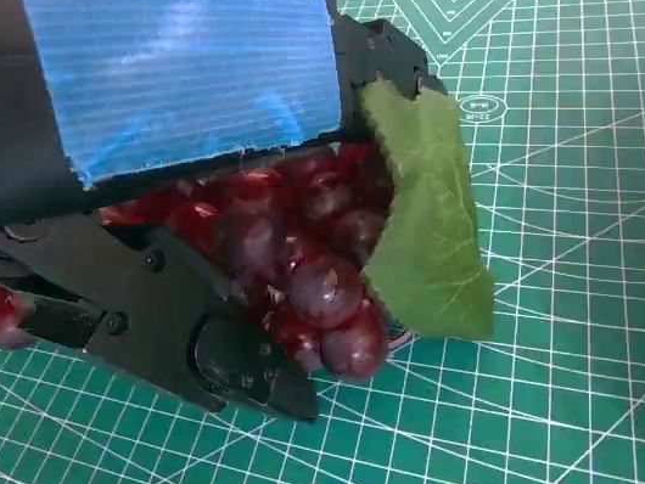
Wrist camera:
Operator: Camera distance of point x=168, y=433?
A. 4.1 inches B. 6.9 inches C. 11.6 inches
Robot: B.
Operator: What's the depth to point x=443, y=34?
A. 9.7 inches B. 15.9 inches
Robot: A.
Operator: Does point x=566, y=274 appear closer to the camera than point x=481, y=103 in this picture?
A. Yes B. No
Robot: A.
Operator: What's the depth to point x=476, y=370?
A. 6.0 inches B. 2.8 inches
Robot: A.
